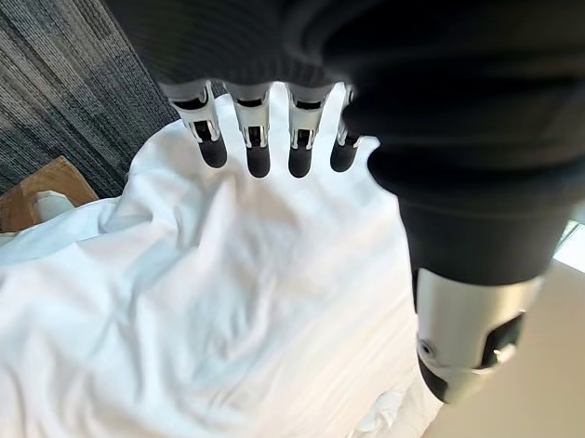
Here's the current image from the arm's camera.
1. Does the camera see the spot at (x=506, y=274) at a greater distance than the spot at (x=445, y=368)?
No
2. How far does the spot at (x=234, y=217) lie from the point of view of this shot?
Relative to the camera, the spot at (x=234, y=217) sits at a depth of 12in.
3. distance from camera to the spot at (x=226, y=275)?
Looking through the camera, the spot at (x=226, y=275) is about 11in away.
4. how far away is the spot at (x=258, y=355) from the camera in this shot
The camera sees the spot at (x=258, y=355) at a depth of 10in.
